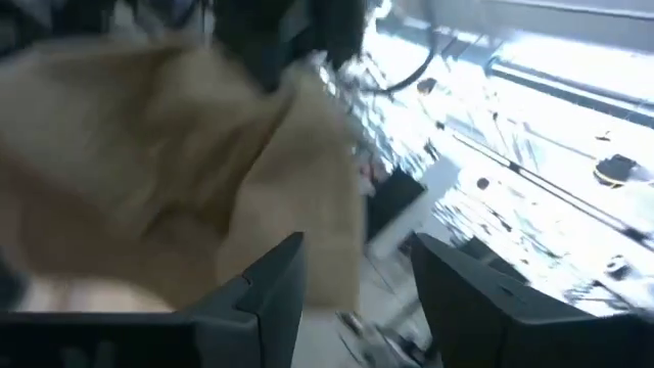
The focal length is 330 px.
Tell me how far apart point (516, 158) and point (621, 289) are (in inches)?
61.84

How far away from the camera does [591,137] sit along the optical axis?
303.6 cm

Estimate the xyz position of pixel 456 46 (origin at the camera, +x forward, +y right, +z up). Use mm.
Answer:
(4052, 1574, 1718)

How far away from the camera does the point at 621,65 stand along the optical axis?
2.68m

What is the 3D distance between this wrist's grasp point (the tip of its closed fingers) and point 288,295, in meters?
0.04

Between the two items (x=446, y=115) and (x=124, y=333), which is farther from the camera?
(x=446, y=115)

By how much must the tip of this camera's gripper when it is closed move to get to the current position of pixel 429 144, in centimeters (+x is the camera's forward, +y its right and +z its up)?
(452.9, 141.0, 60.0)

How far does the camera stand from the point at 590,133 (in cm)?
302.5

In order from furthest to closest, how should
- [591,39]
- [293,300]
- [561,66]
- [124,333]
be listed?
[561,66] > [591,39] > [293,300] > [124,333]

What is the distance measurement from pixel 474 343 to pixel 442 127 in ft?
15.40

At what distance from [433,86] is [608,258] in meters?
2.71

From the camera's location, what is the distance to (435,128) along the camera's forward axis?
451.8 centimetres

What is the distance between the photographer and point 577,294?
3.42 meters

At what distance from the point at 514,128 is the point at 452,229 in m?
1.56

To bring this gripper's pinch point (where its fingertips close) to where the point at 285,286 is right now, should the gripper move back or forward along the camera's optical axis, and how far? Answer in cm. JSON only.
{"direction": "back", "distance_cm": 3.5}

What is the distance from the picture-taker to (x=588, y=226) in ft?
10.68

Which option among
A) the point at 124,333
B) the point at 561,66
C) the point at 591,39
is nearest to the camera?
the point at 124,333

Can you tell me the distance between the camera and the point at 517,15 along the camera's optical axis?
10.255 ft

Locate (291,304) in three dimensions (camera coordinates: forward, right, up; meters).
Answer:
(0.081, -0.009, -0.029)

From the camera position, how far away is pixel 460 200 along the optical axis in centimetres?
439.1

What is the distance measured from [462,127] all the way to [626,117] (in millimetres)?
1662

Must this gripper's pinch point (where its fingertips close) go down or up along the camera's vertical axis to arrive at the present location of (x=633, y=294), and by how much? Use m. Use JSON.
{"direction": "down", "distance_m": 0.994}

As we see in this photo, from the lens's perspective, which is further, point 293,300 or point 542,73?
point 542,73

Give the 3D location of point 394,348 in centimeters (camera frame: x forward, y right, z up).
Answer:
(339.8, 68.7, -166.9)

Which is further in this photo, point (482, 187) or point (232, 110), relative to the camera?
point (482, 187)

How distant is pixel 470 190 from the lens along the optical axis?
13.914 feet

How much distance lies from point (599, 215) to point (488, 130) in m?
1.41
